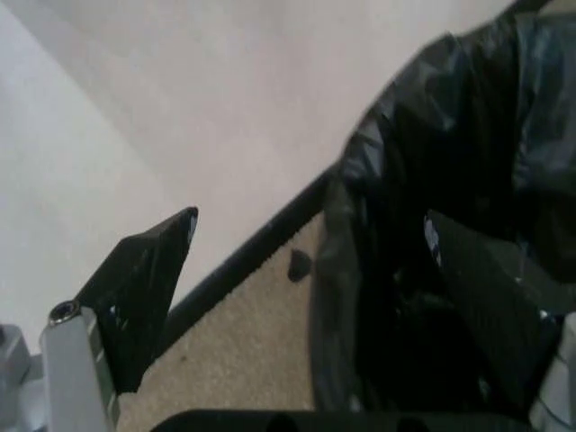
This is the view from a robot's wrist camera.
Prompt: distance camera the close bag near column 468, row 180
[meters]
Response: around 0.222 m

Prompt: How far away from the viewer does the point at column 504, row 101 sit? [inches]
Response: around 7.9 in

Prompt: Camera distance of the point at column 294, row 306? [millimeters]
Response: around 440 mm

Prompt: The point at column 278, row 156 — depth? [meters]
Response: around 0.411 m

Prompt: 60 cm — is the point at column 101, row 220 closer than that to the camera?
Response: yes

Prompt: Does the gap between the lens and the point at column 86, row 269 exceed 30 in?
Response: no

